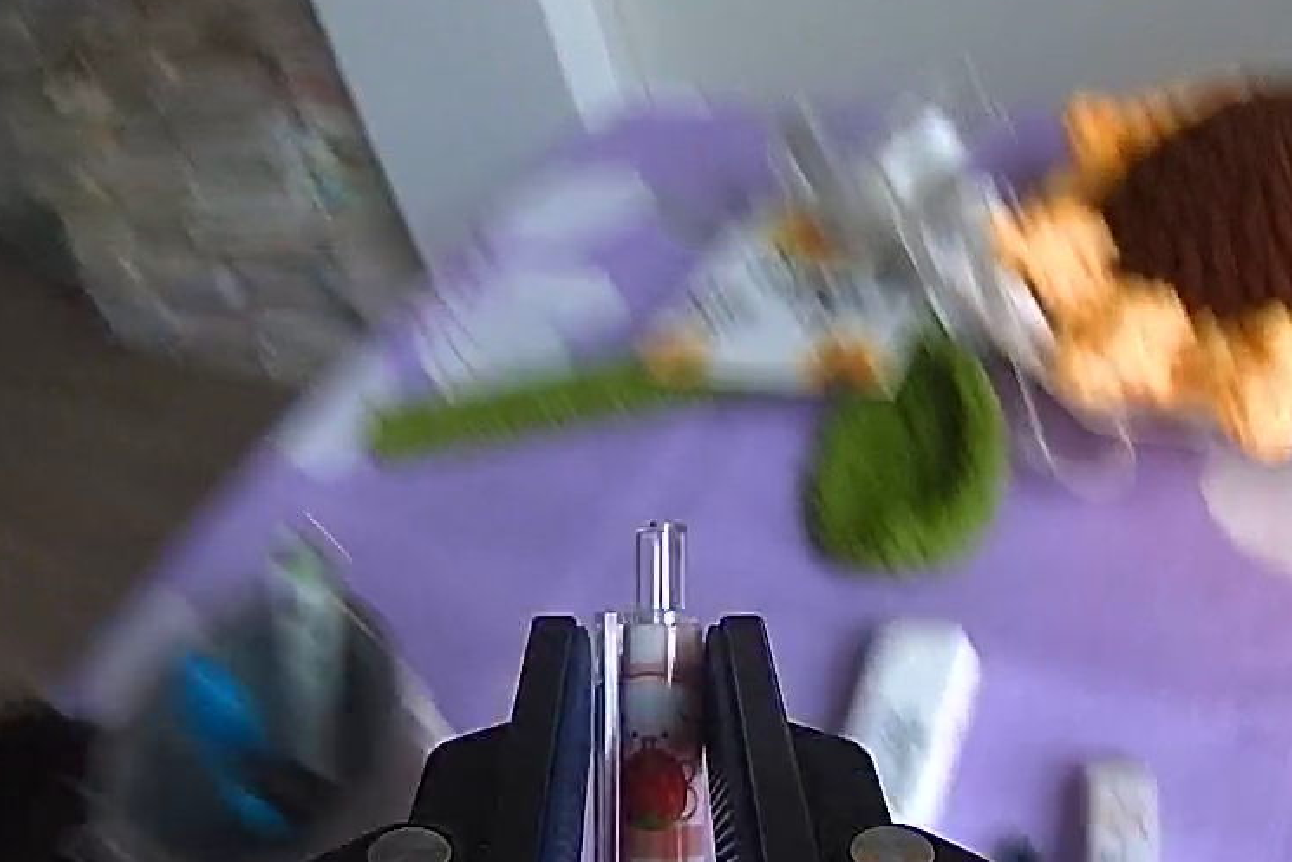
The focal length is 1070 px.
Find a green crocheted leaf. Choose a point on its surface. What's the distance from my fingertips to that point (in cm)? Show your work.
Where the fingertips would meet: pixel (657, 666), depth ≈ 12.9 cm
Green crocheted leaf: pixel (902, 489), depth ≈ 30.5 cm
Forward = object depth - fingertip depth = 30.5 - 12.9 = 17.6 cm
Right of the fingertips ≈ 7.3 cm
Down from the fingertips ≈ -0.2 cm
Straight-line distance = √(forward² + right² + down²) = √(17.6² + 7.3² + (-0.2)²) = 19.1 cm
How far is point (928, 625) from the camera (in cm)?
28.3
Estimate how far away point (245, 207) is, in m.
1.248
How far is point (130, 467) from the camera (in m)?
1.396
